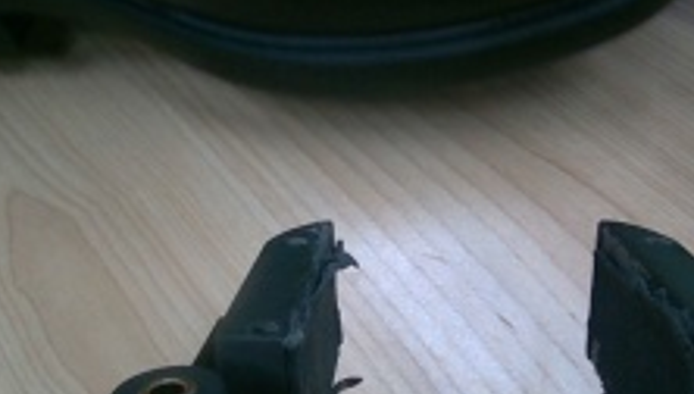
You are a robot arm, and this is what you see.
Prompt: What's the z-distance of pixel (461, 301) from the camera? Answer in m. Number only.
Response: 0.174

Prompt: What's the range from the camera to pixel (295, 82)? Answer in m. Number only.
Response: 0.188

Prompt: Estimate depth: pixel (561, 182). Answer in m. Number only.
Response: 0.188

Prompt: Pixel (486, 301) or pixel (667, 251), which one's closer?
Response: pixel (667, 251)

